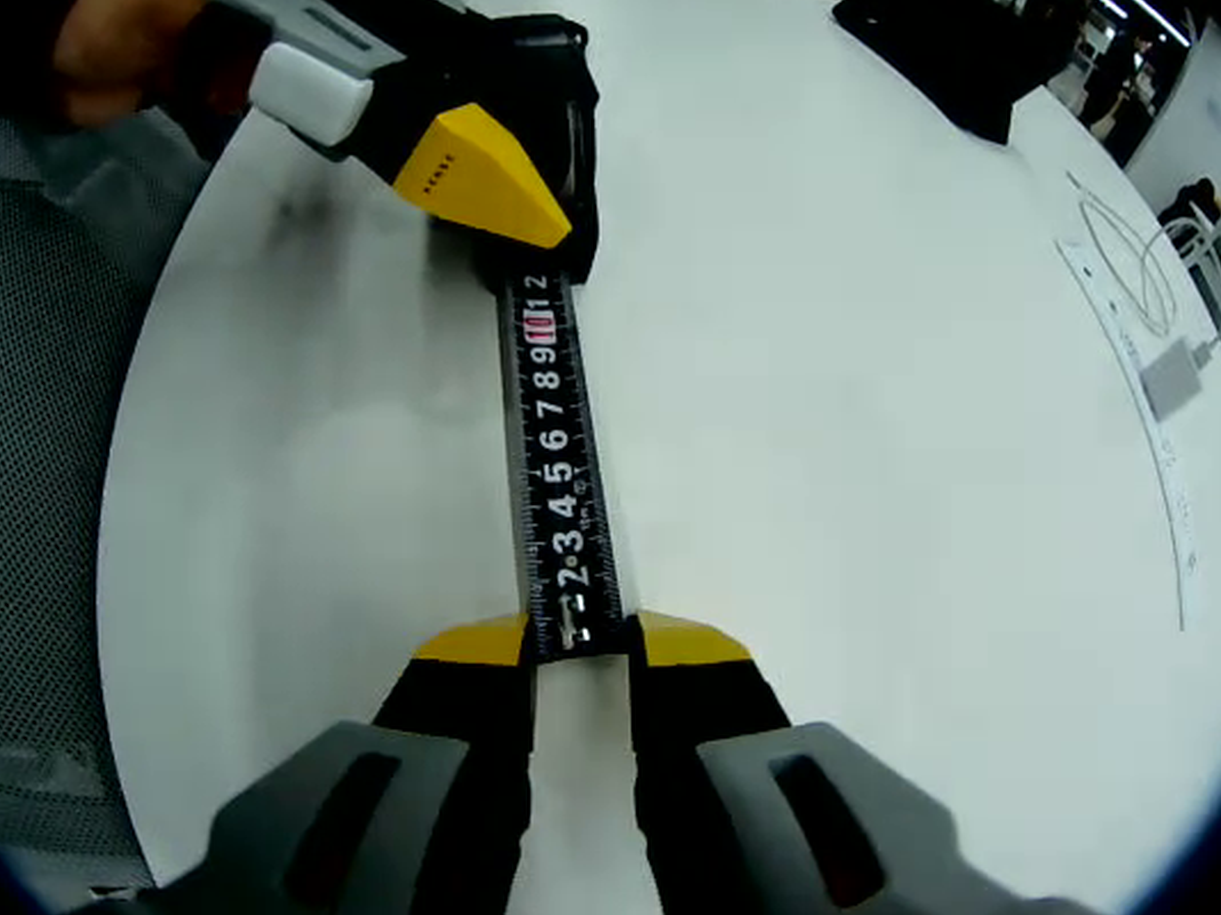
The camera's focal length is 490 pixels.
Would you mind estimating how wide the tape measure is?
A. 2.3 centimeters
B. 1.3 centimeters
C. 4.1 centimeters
A. 2.3 centimeters
